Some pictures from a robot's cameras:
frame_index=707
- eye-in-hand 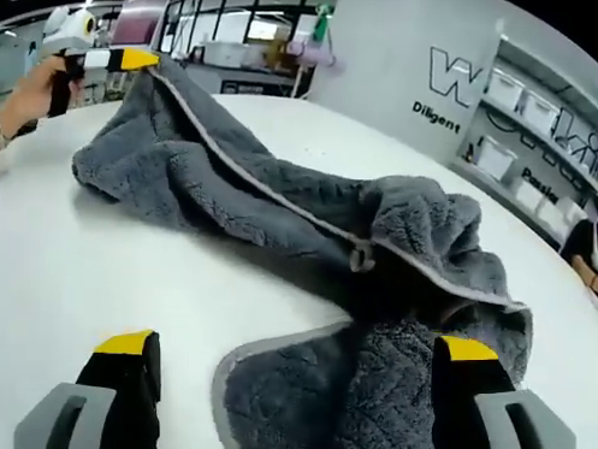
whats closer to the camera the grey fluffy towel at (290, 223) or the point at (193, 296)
the point at (193, 296)
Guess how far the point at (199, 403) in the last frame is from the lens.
103 mm
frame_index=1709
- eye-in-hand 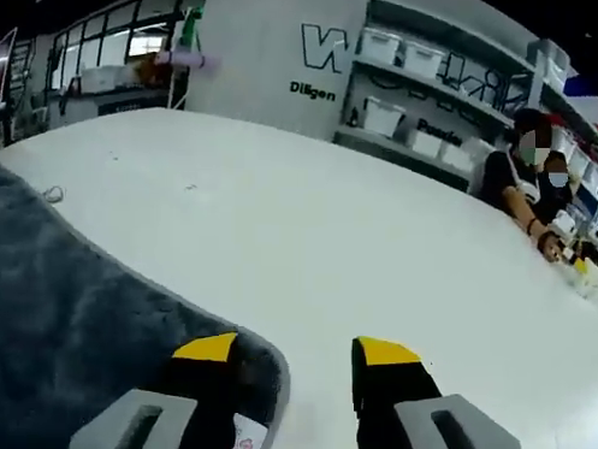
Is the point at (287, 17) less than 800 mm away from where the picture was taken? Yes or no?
no
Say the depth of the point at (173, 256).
213 mm
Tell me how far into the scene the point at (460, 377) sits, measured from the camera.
154 mm
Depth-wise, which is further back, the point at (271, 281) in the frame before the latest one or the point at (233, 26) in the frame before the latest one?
the point at (233, 26) in the frame before the latest one
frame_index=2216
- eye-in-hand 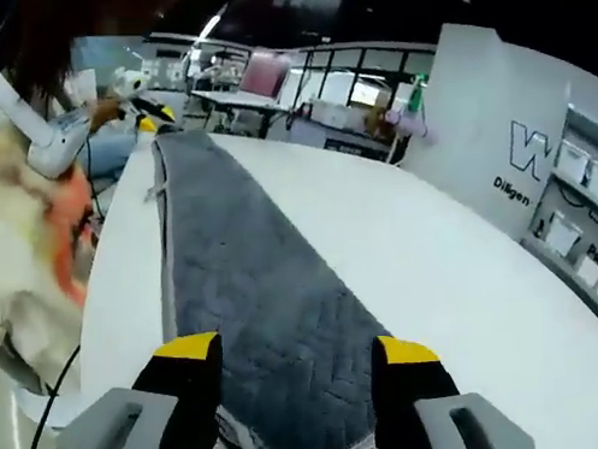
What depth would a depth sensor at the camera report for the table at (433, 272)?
351 mm
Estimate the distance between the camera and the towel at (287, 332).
190 mm
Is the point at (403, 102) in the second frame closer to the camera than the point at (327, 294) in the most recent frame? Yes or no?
no
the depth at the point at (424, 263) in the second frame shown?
298 mm
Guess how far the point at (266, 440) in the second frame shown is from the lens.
102 mm
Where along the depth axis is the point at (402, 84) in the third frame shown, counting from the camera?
3427 mm
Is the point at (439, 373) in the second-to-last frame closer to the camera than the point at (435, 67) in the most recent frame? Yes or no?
yes
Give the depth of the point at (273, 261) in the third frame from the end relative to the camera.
207 mm
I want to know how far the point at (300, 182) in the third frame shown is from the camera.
550 mm
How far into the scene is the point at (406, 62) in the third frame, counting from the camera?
3272 mm
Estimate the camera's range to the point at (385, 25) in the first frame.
1927 mm
